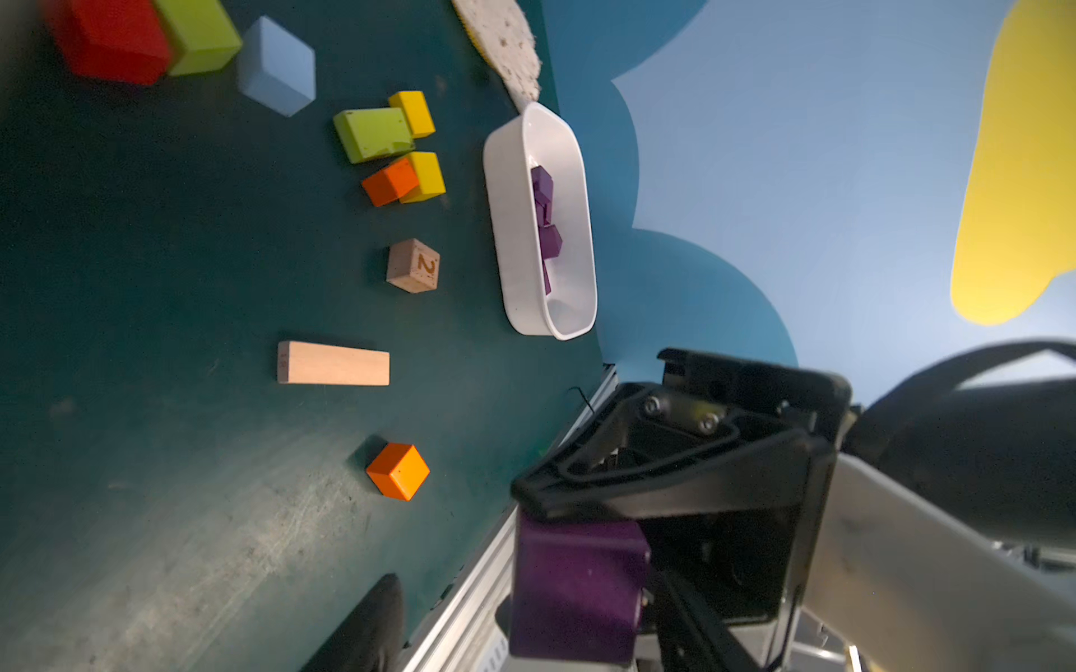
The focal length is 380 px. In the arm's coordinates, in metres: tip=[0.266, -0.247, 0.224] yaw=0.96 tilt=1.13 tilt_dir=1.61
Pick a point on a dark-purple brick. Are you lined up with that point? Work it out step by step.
Dark-purple brick: pixel (579, 587)
Where the gripper would land if it went straight down: (530, 579)
Gap right in the picture ≈ 0.003 m
Gap up in the picture ≈ -0.001 m
Picture right, in the arm's axes = (cos(yaw), sin(yaw)) = (cos(0.96), sin(0.96)) = (0.574, 0.819)
Picture up, in the arm's axes = (-sin(yaw), cos(yaw)) = (-0.819, 0.574)
Move = gap right * picture right + gap up * picture up = 0.003 * (0.574, 0.819) + (-0.001) * (-0.819, 0.574) = (0.003, 0.002) m
Target = tip + move = (0.266, -0.247) + (0.003, 0.002) = (0.269, -0.245) m
Length of the move = sqrt(0.003^2 + 0.002^2) = 0.004 m
Lined up (within 0.02 m)? 0.004 < 0.02, so yes
